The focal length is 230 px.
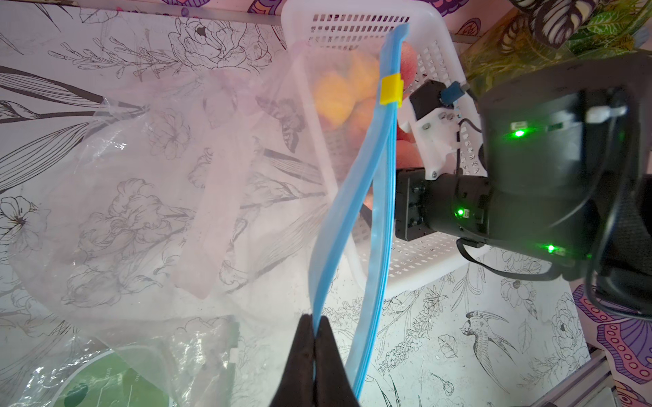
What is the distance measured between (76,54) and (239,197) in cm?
25.5

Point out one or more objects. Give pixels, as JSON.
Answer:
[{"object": "yellow slider", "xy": [391, 90]}, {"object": "clear zip-top bag", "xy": [158, 197]}]

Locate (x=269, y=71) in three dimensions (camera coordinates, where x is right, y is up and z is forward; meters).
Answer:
(-0.072, 0.190, 0.362)

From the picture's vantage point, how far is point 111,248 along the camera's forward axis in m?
0.26

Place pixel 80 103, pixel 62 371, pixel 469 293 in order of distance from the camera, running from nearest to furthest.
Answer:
pixel 62 371, pixel 80 103, pixel 469 293

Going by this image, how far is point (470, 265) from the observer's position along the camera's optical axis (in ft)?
1.41

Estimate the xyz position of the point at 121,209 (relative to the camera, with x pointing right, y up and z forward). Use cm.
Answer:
(-23.1, -1.1, 27.3)

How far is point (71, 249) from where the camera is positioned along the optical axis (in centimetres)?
25.3

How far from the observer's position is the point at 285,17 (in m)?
0.26

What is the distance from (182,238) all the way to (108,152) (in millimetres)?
131

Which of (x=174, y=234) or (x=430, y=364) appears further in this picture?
(x=430, y=364)

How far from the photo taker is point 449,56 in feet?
1.17

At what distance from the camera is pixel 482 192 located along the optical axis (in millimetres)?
189

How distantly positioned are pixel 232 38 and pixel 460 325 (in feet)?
1.92

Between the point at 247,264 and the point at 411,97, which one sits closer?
the point at 411,97

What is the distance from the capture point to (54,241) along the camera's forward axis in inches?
9.81

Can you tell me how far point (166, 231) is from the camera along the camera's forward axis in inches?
11.20

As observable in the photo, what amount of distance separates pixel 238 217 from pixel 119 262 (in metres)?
0.14
